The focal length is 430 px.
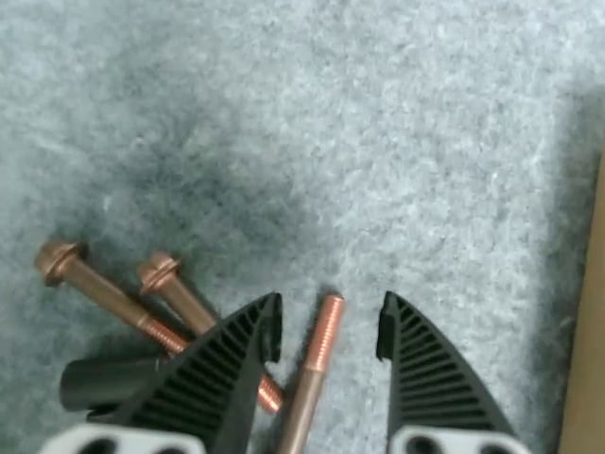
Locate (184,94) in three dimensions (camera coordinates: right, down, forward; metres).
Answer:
(-0.055, -0.057, 0.181)

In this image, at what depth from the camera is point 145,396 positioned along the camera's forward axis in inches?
3.22

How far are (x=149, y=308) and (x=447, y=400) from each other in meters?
0.117

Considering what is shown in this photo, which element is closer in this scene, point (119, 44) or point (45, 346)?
point (45, 346)

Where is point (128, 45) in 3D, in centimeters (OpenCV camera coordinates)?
(-8.0, -7.8, 18.4)

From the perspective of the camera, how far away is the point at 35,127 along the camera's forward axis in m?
0.175

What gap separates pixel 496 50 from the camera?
19.5 centimetres

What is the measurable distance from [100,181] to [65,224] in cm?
2.2

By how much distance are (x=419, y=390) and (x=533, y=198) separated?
0.126 meters

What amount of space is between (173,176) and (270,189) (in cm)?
4.0

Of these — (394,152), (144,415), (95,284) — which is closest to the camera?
(144,415)

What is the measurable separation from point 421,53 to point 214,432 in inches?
6.91

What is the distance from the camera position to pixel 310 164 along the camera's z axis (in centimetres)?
17.9

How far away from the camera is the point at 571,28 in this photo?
0.200m

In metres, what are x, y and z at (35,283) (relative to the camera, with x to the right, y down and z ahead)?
(-0.107, 0.021, 0.165)

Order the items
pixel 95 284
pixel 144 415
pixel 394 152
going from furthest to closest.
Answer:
pixel 394 152
pixel 95 284
pixel 144 415

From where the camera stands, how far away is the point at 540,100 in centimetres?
19.2

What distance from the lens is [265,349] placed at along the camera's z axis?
0.114 meters

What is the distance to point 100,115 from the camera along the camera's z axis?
0.177 metres

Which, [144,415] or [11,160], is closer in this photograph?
[144,415]

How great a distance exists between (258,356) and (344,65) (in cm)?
13.3

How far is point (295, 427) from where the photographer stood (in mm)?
154
